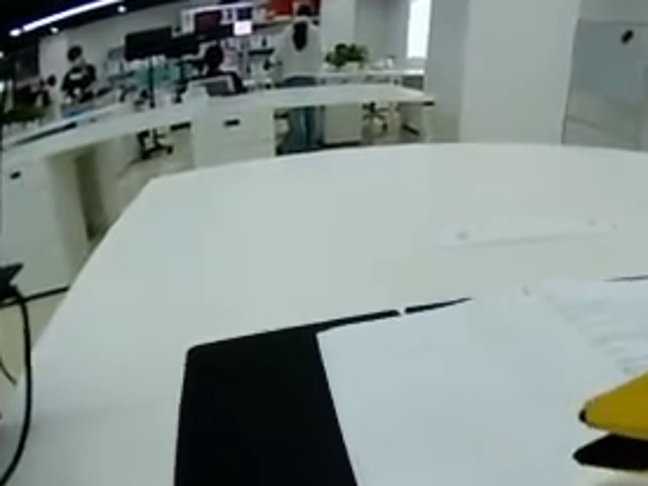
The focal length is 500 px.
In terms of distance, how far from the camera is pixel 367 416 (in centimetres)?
29.8

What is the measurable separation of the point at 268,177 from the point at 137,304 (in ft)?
1.56

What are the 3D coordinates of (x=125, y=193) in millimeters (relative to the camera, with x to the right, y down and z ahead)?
(-1742, -502, 4067)

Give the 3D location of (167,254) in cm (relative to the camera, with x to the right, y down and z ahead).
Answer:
(-20.1, 0.5, 61.4)

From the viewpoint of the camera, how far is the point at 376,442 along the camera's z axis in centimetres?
27.6

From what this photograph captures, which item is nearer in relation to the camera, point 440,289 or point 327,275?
point 440,289

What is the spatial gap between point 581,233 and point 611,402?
0.47m

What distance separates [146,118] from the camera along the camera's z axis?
253.3 centimetres

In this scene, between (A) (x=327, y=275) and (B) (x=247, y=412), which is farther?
(A) (x=327, y=275)

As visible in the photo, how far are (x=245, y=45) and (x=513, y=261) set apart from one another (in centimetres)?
490.0

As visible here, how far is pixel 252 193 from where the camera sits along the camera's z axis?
82.8 centimetres

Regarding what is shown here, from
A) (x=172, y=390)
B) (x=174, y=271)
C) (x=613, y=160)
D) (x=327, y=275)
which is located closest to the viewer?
(x=172, y=390)

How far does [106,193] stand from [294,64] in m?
2.10

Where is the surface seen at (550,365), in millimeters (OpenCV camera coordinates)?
(160, 85, 316)

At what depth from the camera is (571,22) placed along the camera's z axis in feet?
8.64

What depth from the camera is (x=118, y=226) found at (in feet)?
2.53

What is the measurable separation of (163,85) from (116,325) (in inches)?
225.29

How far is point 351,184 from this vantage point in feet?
2.71

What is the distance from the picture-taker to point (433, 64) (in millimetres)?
3051

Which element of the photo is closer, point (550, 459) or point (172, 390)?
point (550, 459)

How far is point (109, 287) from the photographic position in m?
0.55

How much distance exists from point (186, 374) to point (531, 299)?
298mm

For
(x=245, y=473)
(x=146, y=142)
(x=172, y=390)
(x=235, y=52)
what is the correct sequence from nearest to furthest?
(x=245, y=473) < (x=172, y=390) < (x=235, y=52) < (x=146, y=142)
